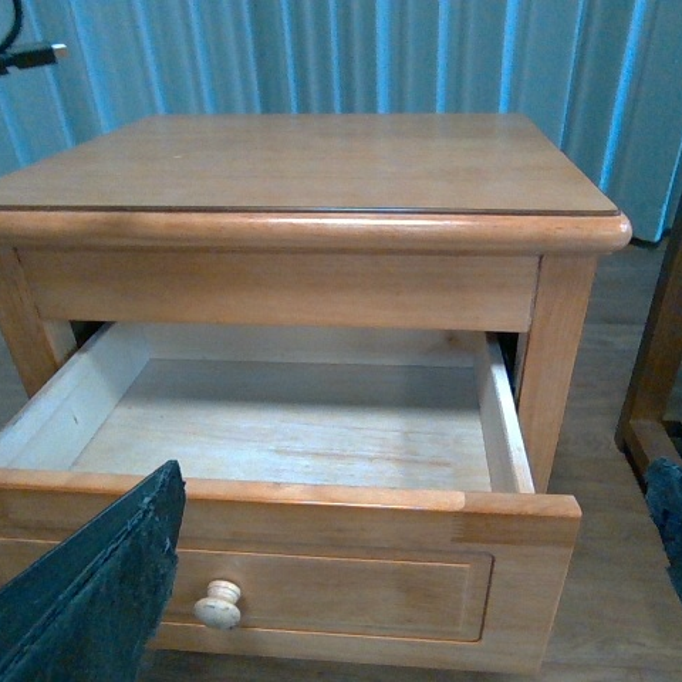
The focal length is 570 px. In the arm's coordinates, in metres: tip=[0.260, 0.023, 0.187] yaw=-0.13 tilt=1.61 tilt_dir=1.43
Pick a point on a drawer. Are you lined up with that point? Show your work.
Drawer: at (361, 496)
Spot straight below the gripper: below the picture
Gap right in the picture ≈ -0.011 m
Gap up in the picture ≈ 0.134 m
Picture right, in the arm's axes = (cos(yaw), sin(yaw)) = (cos(-0.13), sin(-0.13)) = (0.992, -0.130)
Picture up, in the arm's axes = (-sin(yaw), cos(yaw)) = (0.130, 0.992)
Move = gap right × picture right + gap up × picture up = -0.011 × (0.992, -0.130) + 0.134 × (0.130, 0.992) = (0.007, 0.134) m
Goal = tip + move = (0.260, 0.023) + (0.007, 0.134) = (0.267, 0.157) m
Length of the move = √(0.007² + 0.134²) = 0.134 m
Lined up (within 0.02 m)? 0.134 ≥ 0.02, so no
